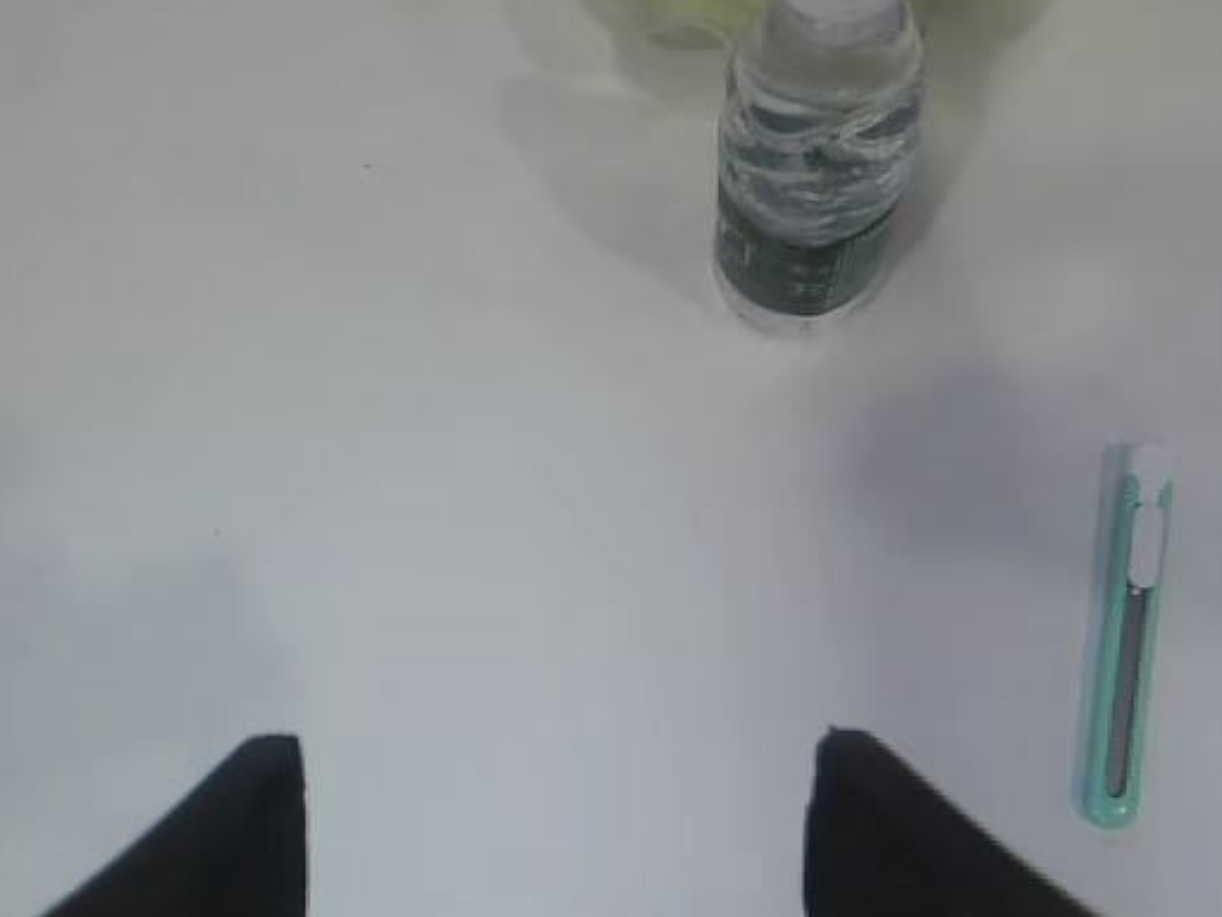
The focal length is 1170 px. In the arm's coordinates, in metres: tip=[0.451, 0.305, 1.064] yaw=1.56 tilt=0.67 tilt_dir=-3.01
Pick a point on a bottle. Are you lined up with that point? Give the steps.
Bottle: at (826, 82)
Where the gripper would land if it went straight down: (636, 851)
Error right in the picture ≈ 0.057 m
Error up in the picture ≈ 0.191 m
Picture right, in the arm's axes = (cos(yaw), sin(yaw)) = (cos(1.56), sin(1.56)) = (0.011, 1.000)
Picture up, in the arm's axes = (-sin(yaw), cos(yaw)) = (-1.000, 0.011)
Move = error right * picture right + error up * picture up = 0.057 * (0.011, 1.000) + 0.191 * (-1.000, 0.011) = (-0.190, 0.059) m
Goal = tip + move = (0.451, 0.305) + (-0.190, 0.059) = (0.261, 0.364) m
Distance to move = sqrt((-0.190)^2 + 0.059^2) = 0.199 m
Lined up (within 0.02 m)? 0.199 >= 0.02, so no
